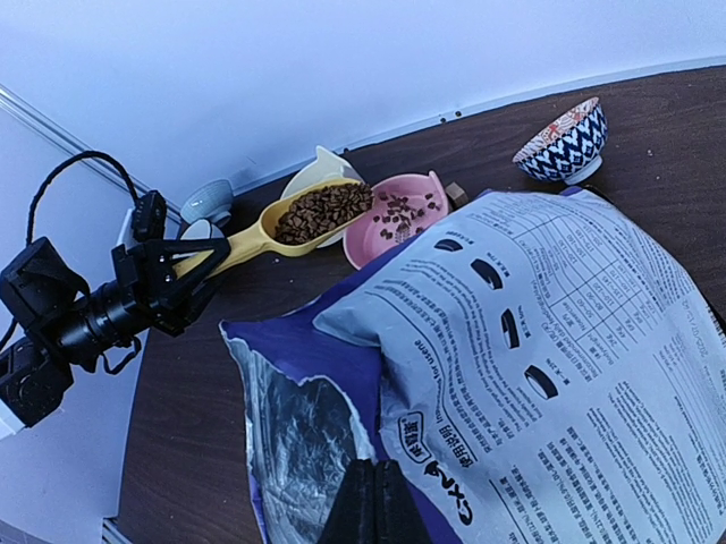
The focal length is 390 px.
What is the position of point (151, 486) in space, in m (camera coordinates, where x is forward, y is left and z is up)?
(0.516, 0.374, -0.374)

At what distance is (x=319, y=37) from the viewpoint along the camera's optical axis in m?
0.446

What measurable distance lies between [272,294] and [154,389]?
0.323 m

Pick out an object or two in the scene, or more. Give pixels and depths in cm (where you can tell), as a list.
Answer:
- small patterned bowl [563, 141]: 30.6 cm
- purple food bag [545, 362]

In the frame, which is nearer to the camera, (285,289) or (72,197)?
(285,289)

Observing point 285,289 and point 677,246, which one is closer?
point 677,246

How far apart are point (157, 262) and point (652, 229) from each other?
0.470 meters

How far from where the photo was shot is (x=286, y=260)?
1.837 ft

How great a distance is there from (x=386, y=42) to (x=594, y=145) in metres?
0.297

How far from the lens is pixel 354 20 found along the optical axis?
1.376ft

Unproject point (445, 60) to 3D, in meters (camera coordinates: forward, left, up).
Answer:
(0.461, -0.103, 0.282)

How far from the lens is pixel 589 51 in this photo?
0.397m

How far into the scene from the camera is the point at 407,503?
6.9 cm

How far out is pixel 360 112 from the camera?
563mm

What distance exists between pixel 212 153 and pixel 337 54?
333mm

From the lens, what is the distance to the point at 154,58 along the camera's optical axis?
0.471 meters

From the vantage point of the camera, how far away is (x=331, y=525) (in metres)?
0.063
